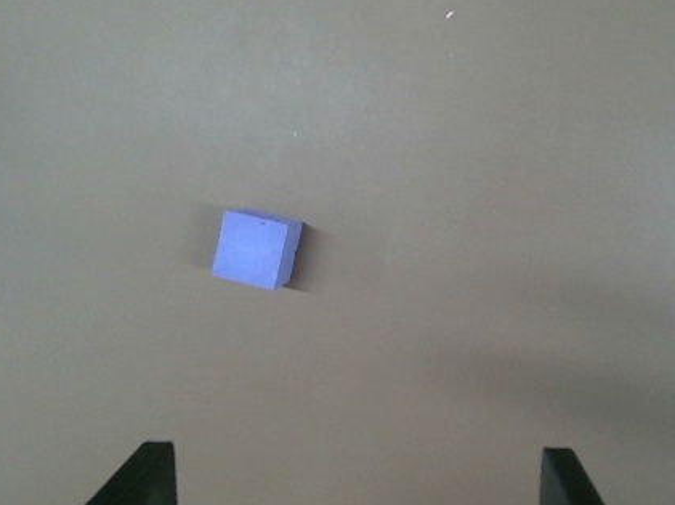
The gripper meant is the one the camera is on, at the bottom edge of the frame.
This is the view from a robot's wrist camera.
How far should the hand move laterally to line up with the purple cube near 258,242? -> 11 cm left.
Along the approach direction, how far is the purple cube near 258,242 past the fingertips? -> Estimated 38 cm.
